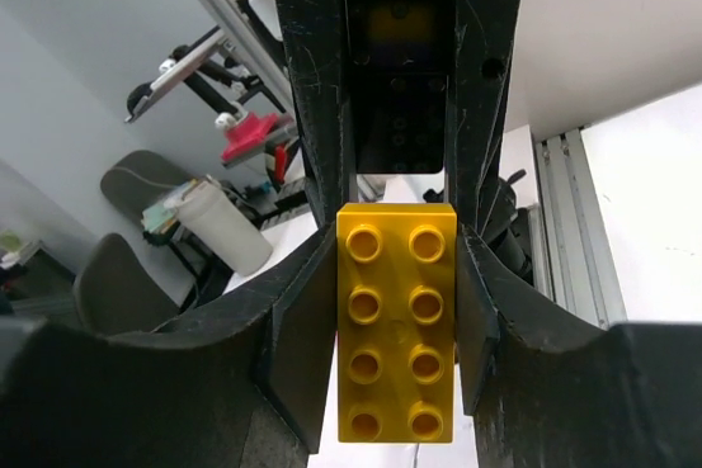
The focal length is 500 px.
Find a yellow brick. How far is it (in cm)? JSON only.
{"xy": [396, 249], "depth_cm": 13.0}
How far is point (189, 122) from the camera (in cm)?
259.8
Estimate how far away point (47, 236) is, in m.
2.389
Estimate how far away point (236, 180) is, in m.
2.766
